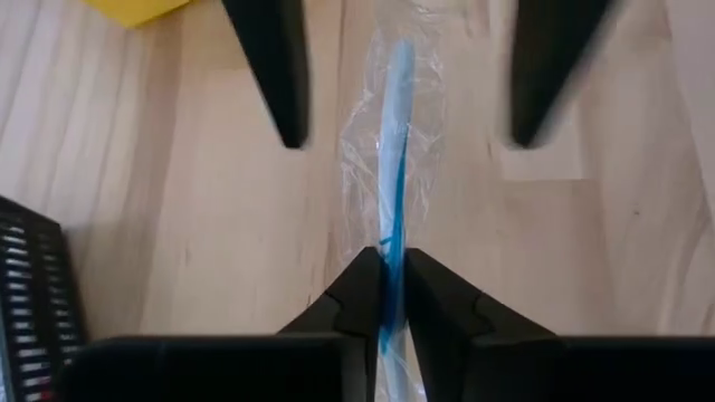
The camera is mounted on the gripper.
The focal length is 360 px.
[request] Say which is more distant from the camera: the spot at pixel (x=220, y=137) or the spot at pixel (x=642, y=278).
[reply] the spot at pixel (x=220, y=137)
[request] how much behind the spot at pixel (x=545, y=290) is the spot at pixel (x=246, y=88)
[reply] 62 mm
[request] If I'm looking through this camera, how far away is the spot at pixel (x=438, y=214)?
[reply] 193 mm
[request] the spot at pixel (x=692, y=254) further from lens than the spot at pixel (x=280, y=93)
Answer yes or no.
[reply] yes
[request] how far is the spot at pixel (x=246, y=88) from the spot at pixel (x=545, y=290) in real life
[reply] 212 mm
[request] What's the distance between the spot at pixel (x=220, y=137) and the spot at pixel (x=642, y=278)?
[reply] 243 mm
